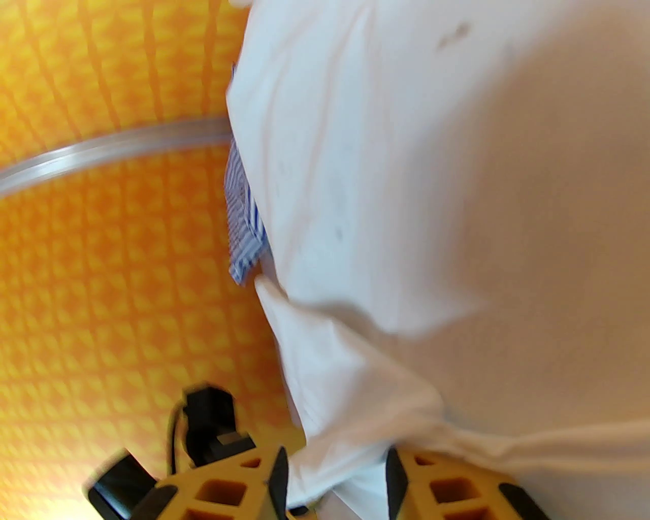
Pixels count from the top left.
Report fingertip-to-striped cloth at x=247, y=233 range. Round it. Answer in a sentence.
The distance from the fingertips to the striped cloth at x=247, y=233 is 0.29 meters.
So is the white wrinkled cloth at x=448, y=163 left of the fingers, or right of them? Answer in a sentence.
Relative to the gripper, the white wrinkled cloth at x=448, y=163 is on the right.
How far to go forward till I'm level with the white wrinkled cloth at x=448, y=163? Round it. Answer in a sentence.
The forward distance from the fingertips along the gripper's pointing direction to the white wrinkled cloth at x=448, y=163 is 0.04 meters.
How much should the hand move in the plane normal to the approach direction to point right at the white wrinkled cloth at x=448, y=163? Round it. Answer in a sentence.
To line the gripper up with the white wrinkled cloth at x=448, y=163 in its own frame, it should move 0.04 meters to the right and 0.07 meters up.
